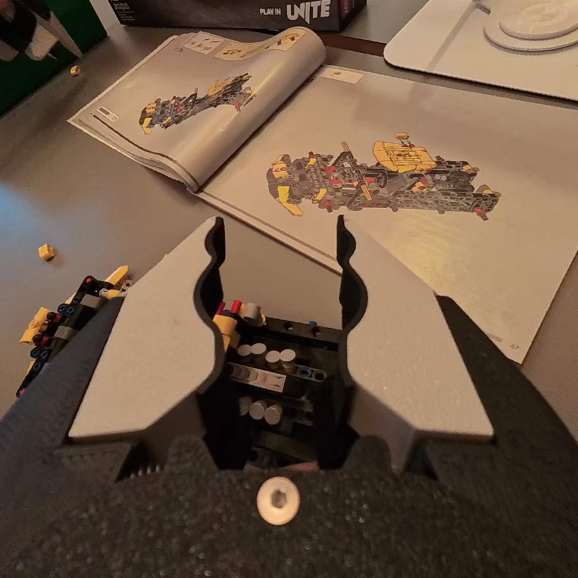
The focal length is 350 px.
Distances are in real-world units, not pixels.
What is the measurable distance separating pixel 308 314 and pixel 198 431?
0.512ft

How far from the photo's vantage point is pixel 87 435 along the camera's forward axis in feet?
0.209

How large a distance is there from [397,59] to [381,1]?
4.91 inches

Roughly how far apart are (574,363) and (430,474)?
6.55 inches

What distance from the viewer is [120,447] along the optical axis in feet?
0.206

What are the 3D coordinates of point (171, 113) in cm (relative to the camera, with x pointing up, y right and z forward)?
(19.5, -12.8, 36.7)

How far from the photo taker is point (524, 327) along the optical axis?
0.625ft

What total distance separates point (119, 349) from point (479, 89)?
329mm

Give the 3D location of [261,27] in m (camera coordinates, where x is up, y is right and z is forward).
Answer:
(0.319, -0.033, 0.398)

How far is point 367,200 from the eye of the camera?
253 millimetres

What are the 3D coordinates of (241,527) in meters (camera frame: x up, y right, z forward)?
(-0.031, -0.006, 0.050)

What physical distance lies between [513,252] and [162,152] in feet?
0.933

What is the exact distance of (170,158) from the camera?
291 mm

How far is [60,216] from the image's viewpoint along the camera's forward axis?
0.337 metres

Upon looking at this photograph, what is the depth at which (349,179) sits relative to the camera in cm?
26.6

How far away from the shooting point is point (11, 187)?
38.3 centimetres

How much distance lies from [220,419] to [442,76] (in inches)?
13.35

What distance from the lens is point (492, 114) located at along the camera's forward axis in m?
0.259
